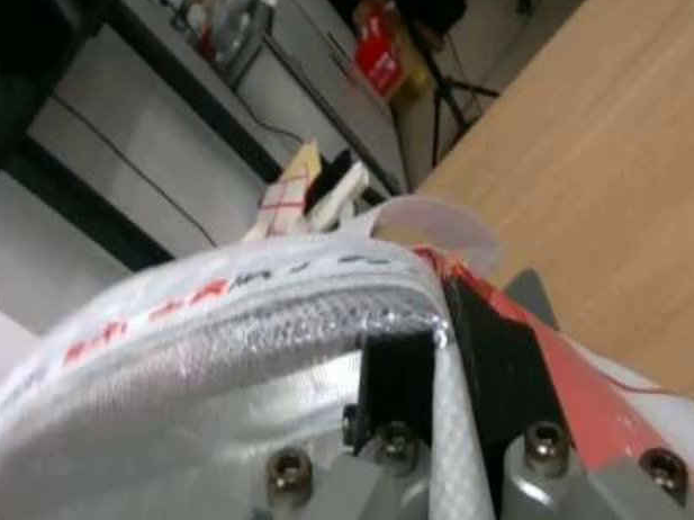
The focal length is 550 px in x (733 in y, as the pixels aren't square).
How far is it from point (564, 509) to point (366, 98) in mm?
2315

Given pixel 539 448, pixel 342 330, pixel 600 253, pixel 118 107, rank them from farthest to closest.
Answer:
pixel 118 107
pixel 600 253
pixel 342 330
pixel 539 448

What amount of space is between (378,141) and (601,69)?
5.454 ft

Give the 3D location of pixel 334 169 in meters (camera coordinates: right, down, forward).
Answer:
(-0.026, -0.162, 1.327)

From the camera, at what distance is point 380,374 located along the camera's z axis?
118 mm

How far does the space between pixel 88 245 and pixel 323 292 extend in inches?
37.25

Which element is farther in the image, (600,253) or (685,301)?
(600,253)

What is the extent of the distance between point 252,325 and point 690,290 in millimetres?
359

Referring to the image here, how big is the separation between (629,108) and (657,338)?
0.195 meters

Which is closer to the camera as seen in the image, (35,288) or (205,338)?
(205,338)

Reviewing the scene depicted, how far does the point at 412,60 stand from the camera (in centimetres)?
252.6

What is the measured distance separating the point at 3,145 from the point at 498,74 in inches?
71.34

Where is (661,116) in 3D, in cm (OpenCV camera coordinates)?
(27.7, -9.5, 45.9)

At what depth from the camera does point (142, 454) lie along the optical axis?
0.149 meters

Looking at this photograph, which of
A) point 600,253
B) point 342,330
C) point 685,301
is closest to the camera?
point 342,330

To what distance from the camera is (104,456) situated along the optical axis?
0.489 feet

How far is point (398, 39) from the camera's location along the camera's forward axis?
2.565 metres

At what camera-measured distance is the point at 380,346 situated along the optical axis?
12.3cm

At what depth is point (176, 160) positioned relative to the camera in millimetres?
1299

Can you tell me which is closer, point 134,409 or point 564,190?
point 134,409

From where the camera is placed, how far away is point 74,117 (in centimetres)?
109.6

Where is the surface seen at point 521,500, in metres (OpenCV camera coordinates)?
(0.030, 0.031, 0.089)

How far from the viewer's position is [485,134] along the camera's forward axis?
67.2 cm
